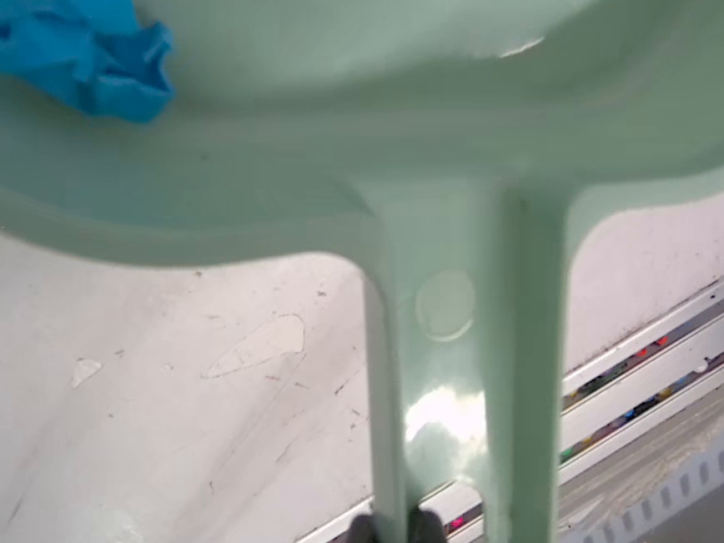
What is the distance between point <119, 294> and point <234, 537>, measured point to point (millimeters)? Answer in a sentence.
Point <119, 294> and point <234, 537> sit about 99 mm from each other.
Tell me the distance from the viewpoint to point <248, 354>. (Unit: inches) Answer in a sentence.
In this image, the depth of point <248, 354> is roughly 6.5 in.
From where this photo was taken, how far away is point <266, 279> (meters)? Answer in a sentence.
The distance between the lens and point <266, 279> is 0.155 m.
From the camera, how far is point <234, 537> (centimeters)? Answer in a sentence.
In this image, the depth of point <234, 537> is roughly 20.3 cm.
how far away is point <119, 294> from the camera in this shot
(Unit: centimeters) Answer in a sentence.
Point <119, 294> lies at roughly 14.7 cm from the camera.
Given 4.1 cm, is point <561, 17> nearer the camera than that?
No.
